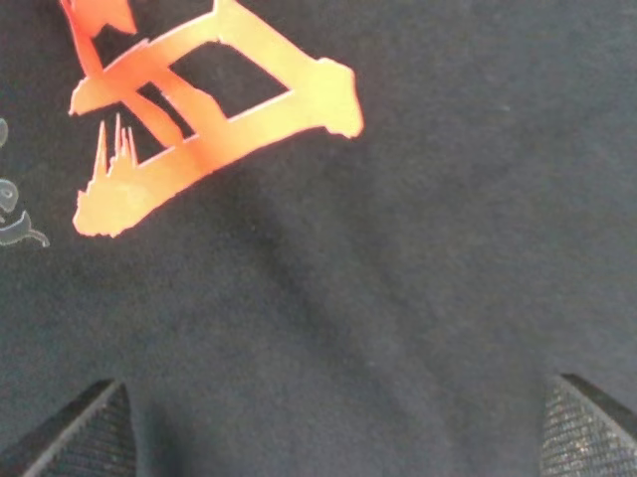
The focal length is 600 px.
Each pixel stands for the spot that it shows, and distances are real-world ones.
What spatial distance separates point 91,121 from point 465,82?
0.076 m

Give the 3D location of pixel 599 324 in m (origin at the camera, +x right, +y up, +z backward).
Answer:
(0.058, -0.018, -0.128)

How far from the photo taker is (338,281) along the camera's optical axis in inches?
5.12

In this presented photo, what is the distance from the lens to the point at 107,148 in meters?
0.127

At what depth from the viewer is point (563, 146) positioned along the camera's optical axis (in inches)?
4.64

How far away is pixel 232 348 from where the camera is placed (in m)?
0.137

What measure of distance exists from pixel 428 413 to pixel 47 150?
0.100 meters

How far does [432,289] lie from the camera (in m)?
0.129

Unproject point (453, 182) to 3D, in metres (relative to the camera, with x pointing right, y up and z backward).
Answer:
(0.027, 0.012, -0.122)

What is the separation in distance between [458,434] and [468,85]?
7.7 centimetres

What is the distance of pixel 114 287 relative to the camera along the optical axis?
135 millimetres

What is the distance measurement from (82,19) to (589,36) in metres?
0.097

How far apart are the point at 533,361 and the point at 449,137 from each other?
0.052 metres

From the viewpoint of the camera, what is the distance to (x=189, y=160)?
0.126m

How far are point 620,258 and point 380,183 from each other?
0.051 meters

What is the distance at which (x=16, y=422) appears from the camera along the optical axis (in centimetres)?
14.8

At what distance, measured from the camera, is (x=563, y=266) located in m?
0.125

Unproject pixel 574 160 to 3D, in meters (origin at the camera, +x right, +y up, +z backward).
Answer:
(0.049, 0.015, -0.118)

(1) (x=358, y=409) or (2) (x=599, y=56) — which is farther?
(1) (x=358, y=409)
